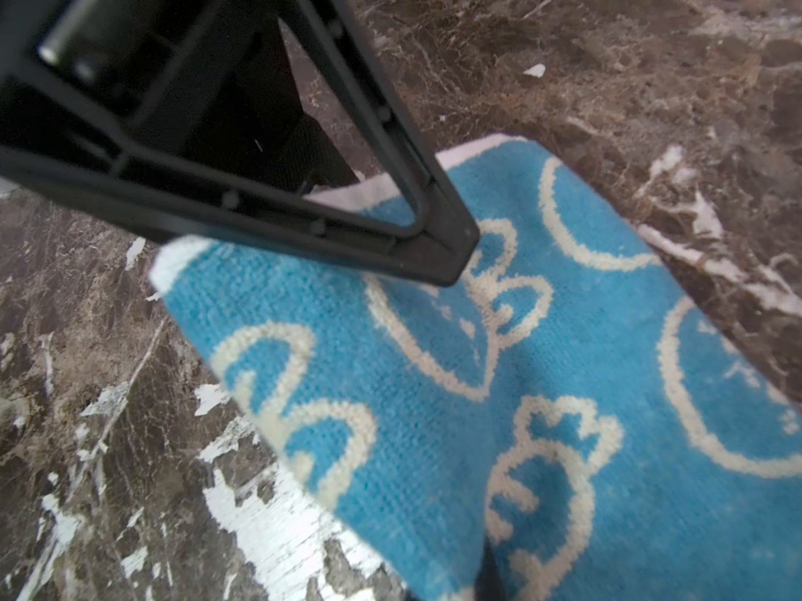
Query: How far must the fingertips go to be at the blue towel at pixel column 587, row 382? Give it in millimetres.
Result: 63
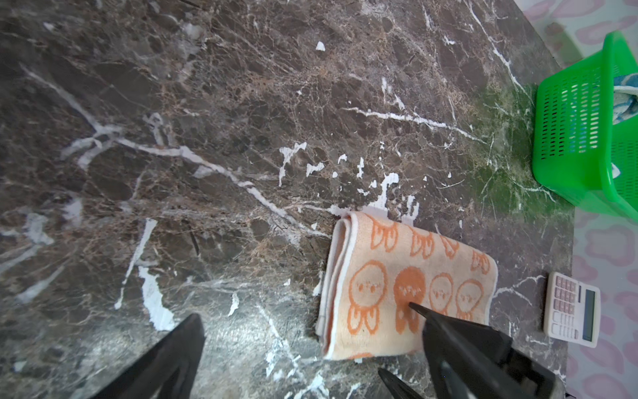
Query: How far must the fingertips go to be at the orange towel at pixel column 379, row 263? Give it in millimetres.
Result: 150
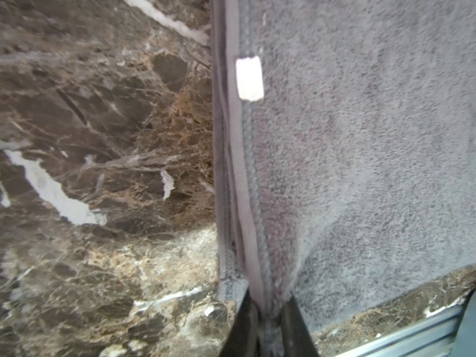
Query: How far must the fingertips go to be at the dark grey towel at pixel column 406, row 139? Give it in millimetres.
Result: 115
